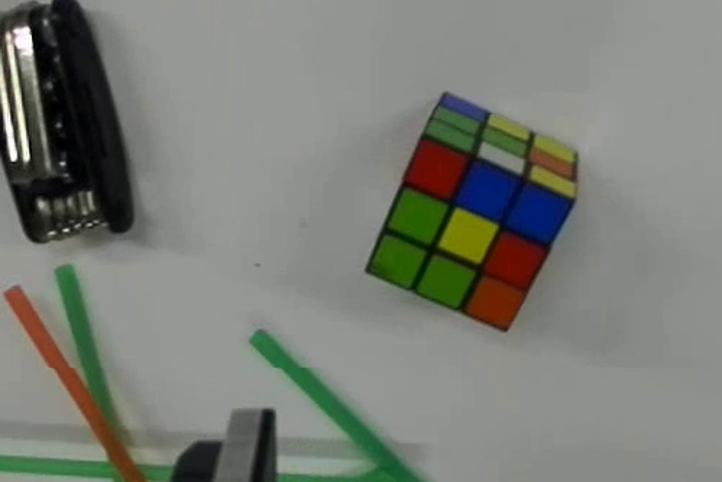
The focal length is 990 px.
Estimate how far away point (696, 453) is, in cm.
40.6
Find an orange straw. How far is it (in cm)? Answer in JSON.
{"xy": [78, 391], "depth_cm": 43.9}
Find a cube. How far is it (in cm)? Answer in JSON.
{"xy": [470, 217], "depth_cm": 32.3}
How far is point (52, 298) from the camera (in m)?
0.437
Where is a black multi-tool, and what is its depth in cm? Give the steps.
Location: (49, 117)
Edge pixels: (19, 6), (85, 234)
Apparent size = √((85 − 19)² + (234 − 6)²) = 237 px
Actual size ≈ 8.6 cm
Depth = focal length × actual size / apparent size = 990 × 8.6 / 237 = 35.9 cm
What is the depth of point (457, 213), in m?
0.322
